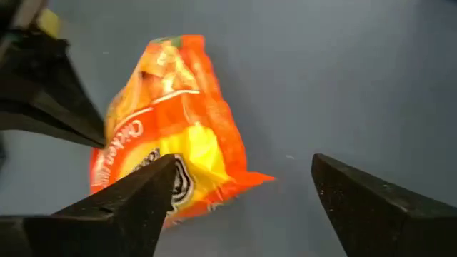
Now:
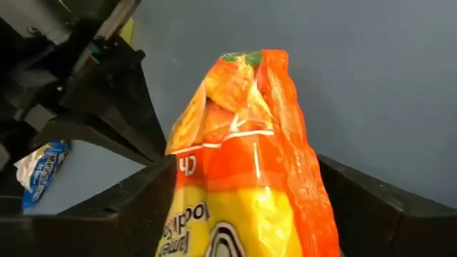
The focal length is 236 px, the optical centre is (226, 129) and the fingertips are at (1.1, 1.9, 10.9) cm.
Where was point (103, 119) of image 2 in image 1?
[36, 106]
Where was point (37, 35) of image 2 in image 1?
out of view
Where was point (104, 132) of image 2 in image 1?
[41, 117]
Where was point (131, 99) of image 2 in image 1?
[61, 85]
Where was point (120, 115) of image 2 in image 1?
[53, 100]
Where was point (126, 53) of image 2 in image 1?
[49, 42]
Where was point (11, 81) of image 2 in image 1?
out of view
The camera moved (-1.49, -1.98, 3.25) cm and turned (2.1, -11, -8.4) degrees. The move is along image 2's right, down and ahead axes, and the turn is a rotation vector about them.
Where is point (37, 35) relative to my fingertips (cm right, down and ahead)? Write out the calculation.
Match in image 1: out of view, so can't triangulate
Depth ≈ 11.3 cm
Right of the camera ≈ -9.2 cm
Down from the camera ≈ -4.6 cm
Offset = (right, down, depth) - fingertips = (-9.2, -4.6, 11.3) - (1.1, 1.9, 10.9) = (-10.3, -6.5, 0.4) cm
Would the fingertips close on that exact spot? no
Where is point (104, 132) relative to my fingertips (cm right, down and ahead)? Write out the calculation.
Match in image 1: (41, 117)
Lens distortion: small
Without the rotation = (41, 117) rotated by (-2.1, 11, 8.4) degrees = (108, 106)
Shift in y = 106 - 132 = -26 px
Pixels from centre = 106 - 129 = -23 px
Depth = (focal length · move down - pixels from centre · move ahead) / shift = (236 · (-1.98) - (-23) · 3.25) / (-26) = (-467.28 - (-74.75)) / (-26) = -392.53 / (-26) = 15.1 cm
Right of the camera = (x - centre x) · depth / focal length = (104 - 226) · 15.1 / 236 = -7.8 cm
Down from the camera = (y - centre y) · depth / focal length = (132 - 129) · 15.1 / 236 = 0.2 cm
Offset = (right, down, depth) - fingertips = (-7.8, 0.2, 15.1) - (1.1, 1.9, 10.9) = (-8.9, -1.7, 4.2) cm
Would the fingertips close on that exact spot? no
